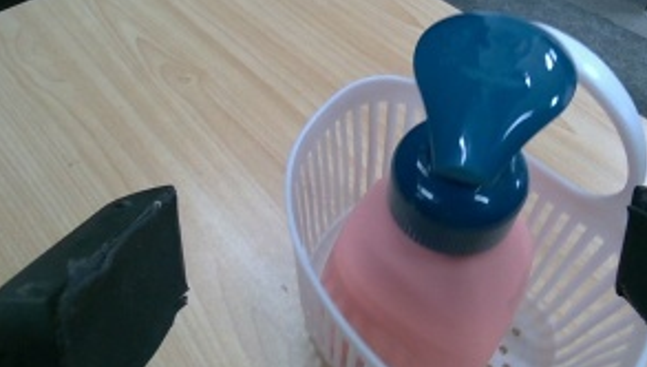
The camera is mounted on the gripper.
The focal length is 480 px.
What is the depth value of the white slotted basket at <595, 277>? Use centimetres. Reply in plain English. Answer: Somewhere near 17 cm.
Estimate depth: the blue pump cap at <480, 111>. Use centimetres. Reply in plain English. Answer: About 9 cm from the camera.
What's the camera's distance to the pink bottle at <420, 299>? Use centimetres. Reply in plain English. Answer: About 14 cm from the camera.
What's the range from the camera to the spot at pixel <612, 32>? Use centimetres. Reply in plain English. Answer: I'd estimate 127 cm.
